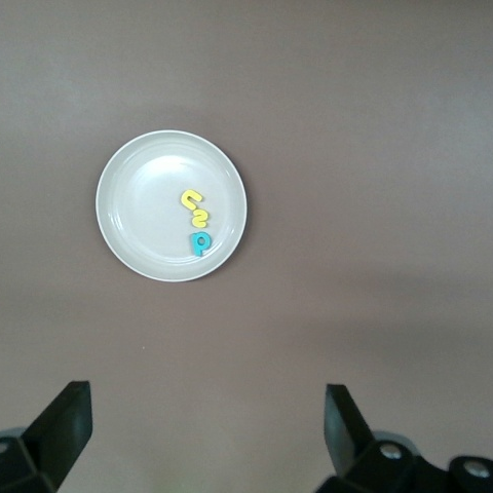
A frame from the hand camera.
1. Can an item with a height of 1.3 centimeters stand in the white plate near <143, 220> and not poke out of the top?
yes
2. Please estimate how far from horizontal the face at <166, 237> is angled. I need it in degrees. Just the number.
0
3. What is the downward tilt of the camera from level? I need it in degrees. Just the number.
79
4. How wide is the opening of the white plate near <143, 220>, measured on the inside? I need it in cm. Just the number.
18.8
